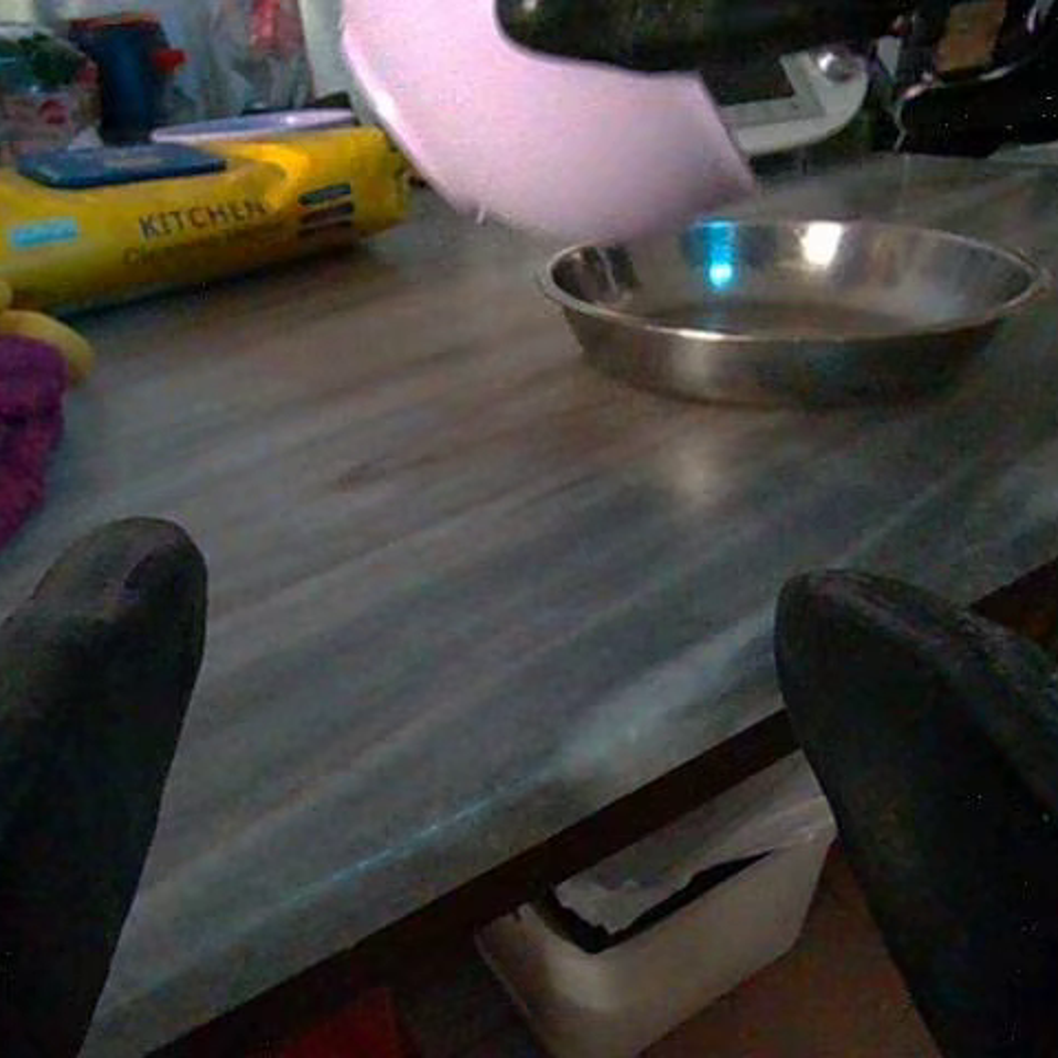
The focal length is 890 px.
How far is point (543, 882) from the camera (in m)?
0.15
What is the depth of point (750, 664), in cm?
16.9
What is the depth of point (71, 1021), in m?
0.07
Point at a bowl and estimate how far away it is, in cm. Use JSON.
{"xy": [726, 309], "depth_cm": 32.5}
